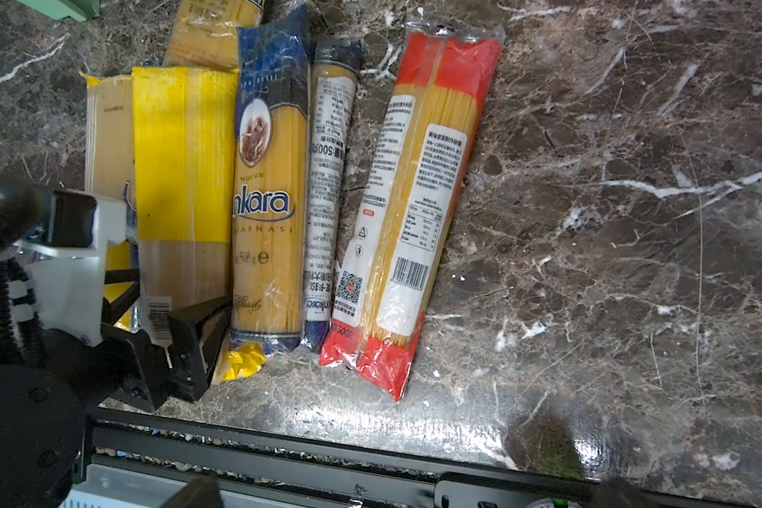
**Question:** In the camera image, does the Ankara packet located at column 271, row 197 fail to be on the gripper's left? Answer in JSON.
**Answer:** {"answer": "no"}

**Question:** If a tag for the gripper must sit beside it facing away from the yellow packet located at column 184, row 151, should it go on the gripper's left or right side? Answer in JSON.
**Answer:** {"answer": "right"}

